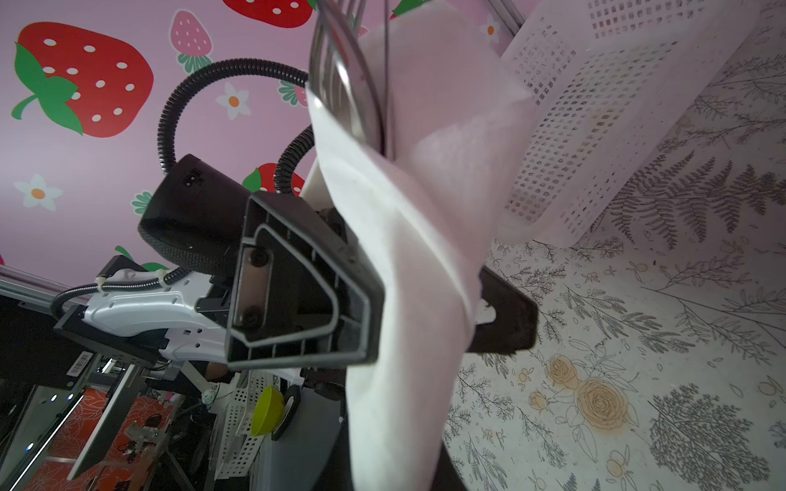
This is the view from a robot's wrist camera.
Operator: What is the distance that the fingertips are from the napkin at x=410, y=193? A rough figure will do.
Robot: 7 centimeters away.
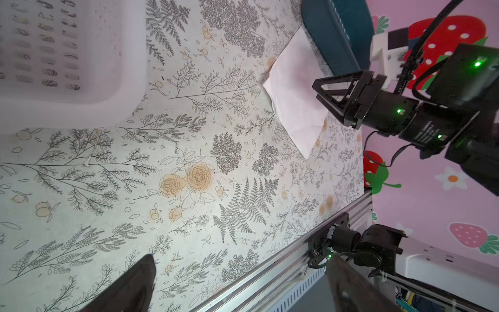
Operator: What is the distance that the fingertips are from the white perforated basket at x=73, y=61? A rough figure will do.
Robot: 24 centimeters away.
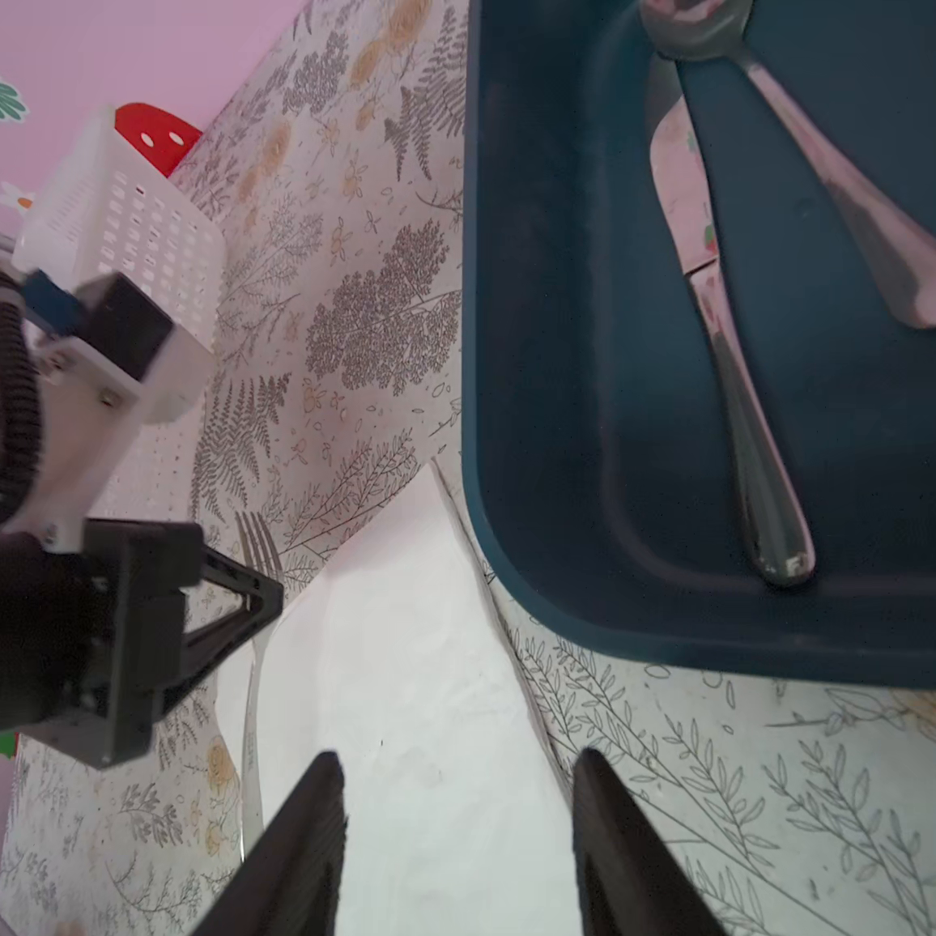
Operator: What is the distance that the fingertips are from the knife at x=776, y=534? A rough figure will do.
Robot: 11 centimeters away.
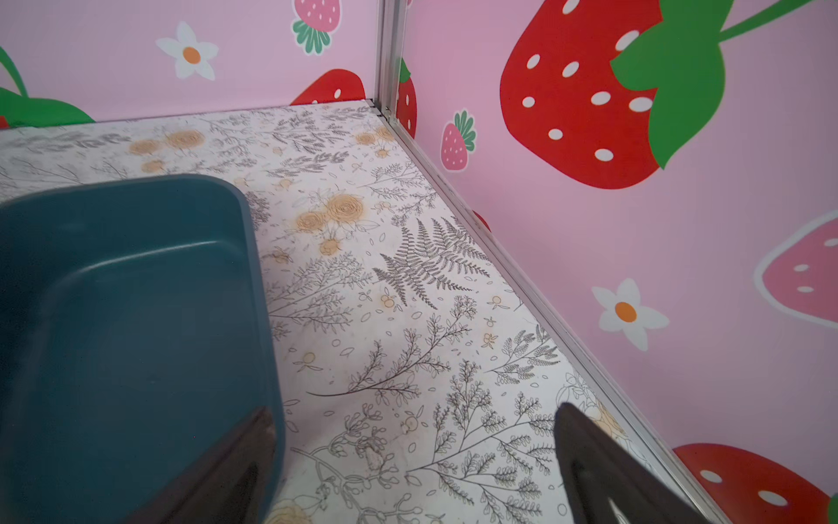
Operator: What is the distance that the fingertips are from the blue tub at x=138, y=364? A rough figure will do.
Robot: 22 centimeters away.
